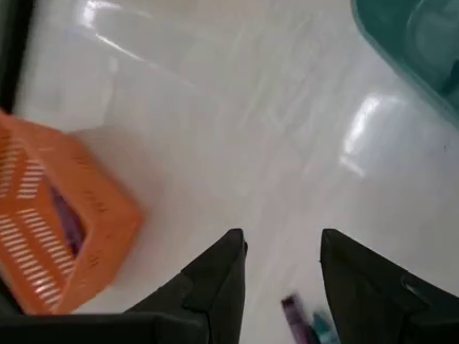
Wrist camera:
**Question:** In terms of the image's left and right, which way does the orange basket at (x=19, y=222) go to reach the teal basket at (x=418, y=25)?
[A] right
[B] left
**Answer:** [A] right

**Question:** To get the teal basket at (x=418, y=25) over to the orange basket at (x=19, y=222), would it have to move closer to the camera or farther from the camera?
[A] closer
[B] farther
**Answer:** [B] farther

**Question:** Up or down: where is the orange basket at (x=19, y=222) in the image relative to the teal basket at (x=418, y=25)?
[A] up
[B] down
**Answer:** [B] down

